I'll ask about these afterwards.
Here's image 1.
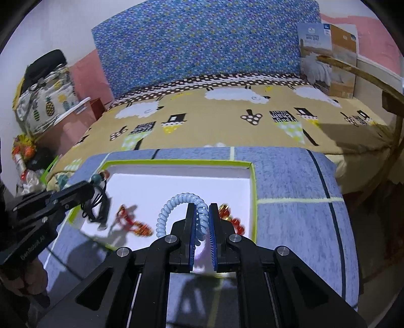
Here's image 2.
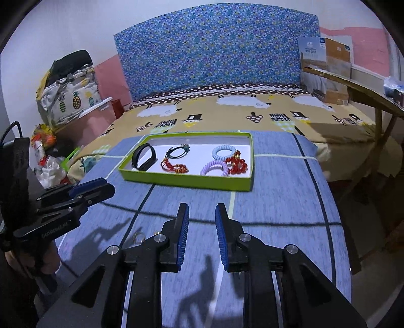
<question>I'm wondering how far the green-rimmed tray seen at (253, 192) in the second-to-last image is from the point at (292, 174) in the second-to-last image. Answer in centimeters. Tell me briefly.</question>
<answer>Around 8.9 centimetres, point to point.</answer>
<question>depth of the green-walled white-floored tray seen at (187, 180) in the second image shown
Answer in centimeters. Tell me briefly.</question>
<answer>27.0 centimetres.</answer>
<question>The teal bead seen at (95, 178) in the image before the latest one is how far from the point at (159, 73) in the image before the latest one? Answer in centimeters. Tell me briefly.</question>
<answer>123.5 centimetres or so.</answer>
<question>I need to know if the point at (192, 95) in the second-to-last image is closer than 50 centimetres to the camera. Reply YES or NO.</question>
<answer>NO</answer>
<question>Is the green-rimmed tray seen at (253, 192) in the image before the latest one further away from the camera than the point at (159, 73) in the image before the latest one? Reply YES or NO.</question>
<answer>NO</answer>
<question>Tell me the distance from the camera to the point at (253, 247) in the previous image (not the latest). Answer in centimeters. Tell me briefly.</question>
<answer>Roughly 7.1 centimetres.</answer>
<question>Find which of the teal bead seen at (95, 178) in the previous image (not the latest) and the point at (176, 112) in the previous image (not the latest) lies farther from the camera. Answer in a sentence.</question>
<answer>The point at (176, 112) in the previous image (not the latest) is more distant.</answer>
